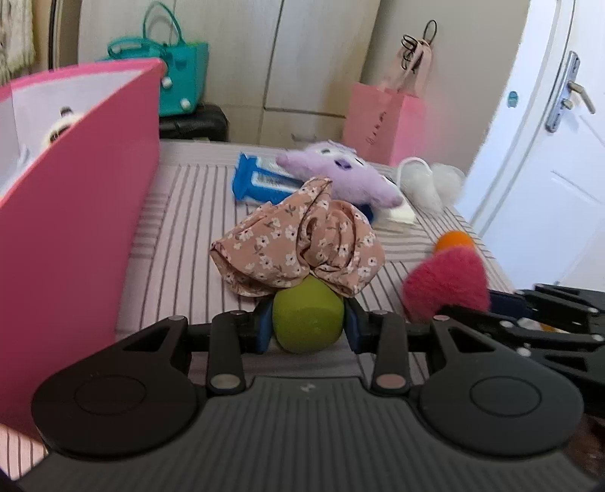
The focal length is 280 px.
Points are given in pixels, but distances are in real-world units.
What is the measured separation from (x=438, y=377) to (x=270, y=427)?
41 mm

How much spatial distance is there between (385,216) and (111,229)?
8.59 inches

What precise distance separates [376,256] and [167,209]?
0.173 m

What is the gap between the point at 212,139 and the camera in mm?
757

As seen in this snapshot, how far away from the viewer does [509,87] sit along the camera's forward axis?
1.264 feet

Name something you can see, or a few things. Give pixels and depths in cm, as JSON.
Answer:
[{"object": "floral pink scrunchie cloth", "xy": [299, 245], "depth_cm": 13.3}, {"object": "green sponge", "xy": [308, 322], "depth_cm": 12.5}, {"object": "open pink box", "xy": [76, 196], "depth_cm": 8.6}, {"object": "striped table", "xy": [189, 211], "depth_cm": 22.2}]

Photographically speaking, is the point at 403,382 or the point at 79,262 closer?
the point at 403,382

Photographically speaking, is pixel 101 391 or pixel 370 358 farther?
pixel 370 358

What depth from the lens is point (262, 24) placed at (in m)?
0.731

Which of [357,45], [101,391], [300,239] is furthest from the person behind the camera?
[357,45]

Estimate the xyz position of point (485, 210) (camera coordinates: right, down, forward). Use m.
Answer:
(0.431, -0.055, 0.579)

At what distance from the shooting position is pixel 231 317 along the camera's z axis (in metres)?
0.104

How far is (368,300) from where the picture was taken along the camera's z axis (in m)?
0.194

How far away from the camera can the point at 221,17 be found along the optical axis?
677 mm

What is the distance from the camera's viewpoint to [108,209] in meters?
0.127

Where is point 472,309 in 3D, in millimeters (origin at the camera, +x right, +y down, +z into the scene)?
(99, 45, 142)

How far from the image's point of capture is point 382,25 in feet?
2.659

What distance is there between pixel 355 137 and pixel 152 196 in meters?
0.727
